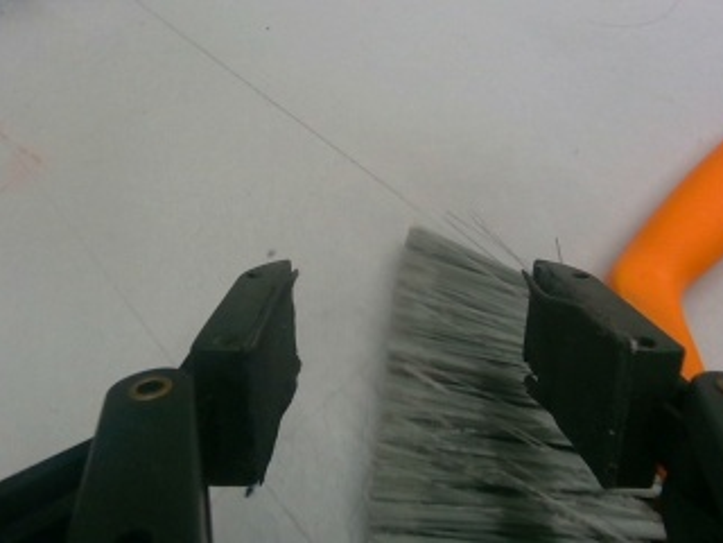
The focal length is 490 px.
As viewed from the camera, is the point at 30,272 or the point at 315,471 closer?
the point at 315,471

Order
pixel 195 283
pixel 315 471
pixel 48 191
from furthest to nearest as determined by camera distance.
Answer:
pixel 48 191 > pixel 195 283 > pixel 315 471

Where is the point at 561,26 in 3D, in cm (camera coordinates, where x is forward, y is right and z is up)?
(22.2, 9.2, 11.2)

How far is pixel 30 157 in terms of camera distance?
197 millimetres

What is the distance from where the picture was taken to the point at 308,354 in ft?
0.473

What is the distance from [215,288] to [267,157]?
5.9 cm

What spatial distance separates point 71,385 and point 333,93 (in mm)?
144

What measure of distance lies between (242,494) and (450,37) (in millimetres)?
203

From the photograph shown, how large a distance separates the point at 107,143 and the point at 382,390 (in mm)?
151

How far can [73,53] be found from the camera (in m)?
0.234

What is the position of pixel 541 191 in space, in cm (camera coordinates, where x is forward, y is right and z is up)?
(17.1, 6.3, 2.8)

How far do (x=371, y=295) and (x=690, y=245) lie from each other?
0.311 ft

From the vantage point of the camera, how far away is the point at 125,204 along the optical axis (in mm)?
180

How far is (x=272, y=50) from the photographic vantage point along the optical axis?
0.737ft

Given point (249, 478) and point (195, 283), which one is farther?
point (195, 283)

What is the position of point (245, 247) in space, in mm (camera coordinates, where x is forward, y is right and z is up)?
(166, -39, 8)

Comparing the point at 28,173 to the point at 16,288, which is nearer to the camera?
the point at 16,288

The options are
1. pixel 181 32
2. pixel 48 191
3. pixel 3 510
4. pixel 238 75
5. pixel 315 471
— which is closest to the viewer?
pixel 3 510

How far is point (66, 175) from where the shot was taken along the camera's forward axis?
190 millimetres

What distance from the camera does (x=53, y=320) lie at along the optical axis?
0.512 feet

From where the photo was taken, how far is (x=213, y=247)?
0.167 metres

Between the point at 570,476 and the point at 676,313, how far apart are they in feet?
0.173

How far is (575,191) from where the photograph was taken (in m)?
0.170
